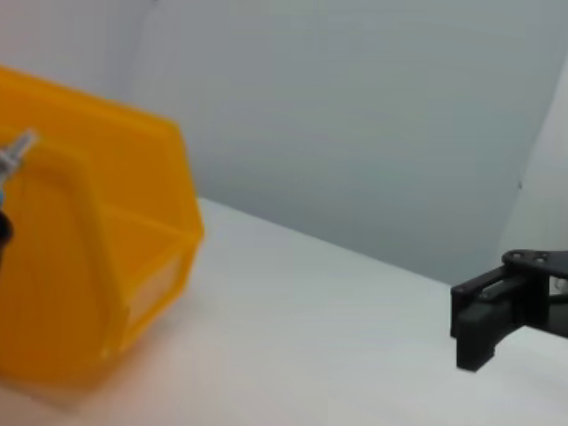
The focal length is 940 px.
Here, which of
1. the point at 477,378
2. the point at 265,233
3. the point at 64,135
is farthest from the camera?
the point at 265,233

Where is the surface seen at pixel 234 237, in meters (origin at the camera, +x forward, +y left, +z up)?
(0.775, 0.041, -0.020)

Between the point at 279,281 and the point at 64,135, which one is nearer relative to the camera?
the point at 64,135

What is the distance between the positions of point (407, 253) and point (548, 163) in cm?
172.5

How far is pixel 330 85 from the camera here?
0.870 metres

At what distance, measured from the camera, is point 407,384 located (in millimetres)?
584

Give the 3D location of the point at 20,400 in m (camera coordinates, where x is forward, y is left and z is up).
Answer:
(0.440, 0.119, -0.085)

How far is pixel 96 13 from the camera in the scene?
783mm

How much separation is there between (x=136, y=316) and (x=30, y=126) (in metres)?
0.141

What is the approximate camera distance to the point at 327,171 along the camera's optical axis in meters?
0.887

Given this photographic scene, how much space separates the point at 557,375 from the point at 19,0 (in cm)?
46.8

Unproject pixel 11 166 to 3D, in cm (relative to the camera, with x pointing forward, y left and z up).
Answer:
(35.2, 10.0, 1.7)

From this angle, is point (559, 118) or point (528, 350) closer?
point (528, 350)

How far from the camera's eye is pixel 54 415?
43.6cm

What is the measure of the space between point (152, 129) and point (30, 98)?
0.235 ft

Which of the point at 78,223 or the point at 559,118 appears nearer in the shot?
the point at 78,223

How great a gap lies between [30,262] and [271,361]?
180mm

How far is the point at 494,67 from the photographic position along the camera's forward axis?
85.3 centimetres

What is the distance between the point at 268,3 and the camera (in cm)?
86.1

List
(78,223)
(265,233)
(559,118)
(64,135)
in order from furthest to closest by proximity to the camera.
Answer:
(559,118) > (265,233) > (64,135) > (78,223)

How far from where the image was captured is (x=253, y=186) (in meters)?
0.898

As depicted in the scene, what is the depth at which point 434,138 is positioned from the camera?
871mm

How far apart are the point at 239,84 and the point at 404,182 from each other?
0.180 metres
